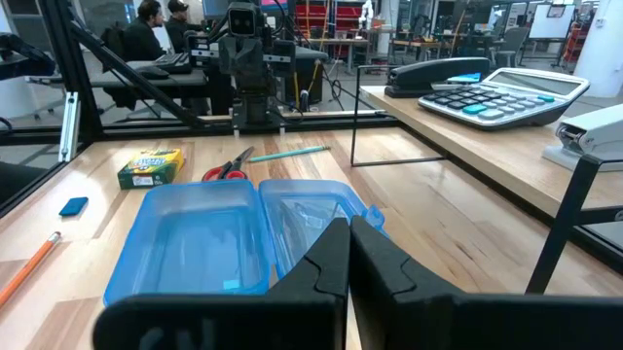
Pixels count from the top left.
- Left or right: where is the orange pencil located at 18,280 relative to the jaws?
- From what I can see, left.
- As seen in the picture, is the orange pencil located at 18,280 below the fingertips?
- Yes.
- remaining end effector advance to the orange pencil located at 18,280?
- Around 16.0 centimeters forward.
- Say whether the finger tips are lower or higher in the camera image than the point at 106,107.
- The finger tips are lower in the camera image.
